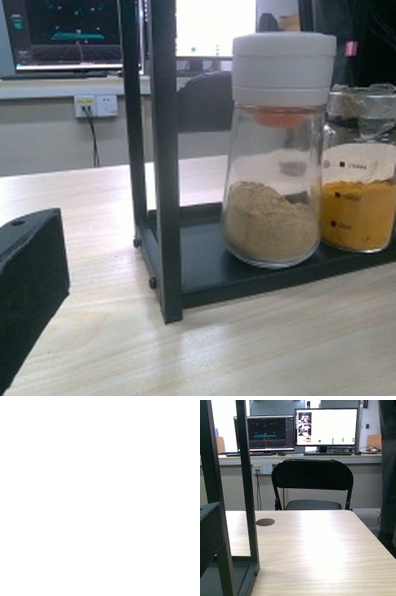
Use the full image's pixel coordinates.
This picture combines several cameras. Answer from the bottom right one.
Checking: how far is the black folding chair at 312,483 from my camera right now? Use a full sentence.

In this image, the depth of the black folding chair at 312,483 is roughly 97 centimetres.

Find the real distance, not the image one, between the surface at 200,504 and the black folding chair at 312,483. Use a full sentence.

The distance separating the surface at 200,504 and the black folding chair at 312,483 is roughly 118 centimetres.

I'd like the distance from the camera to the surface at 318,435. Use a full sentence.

The camera is separated from the surface at 318,435 by 174 centimetres.

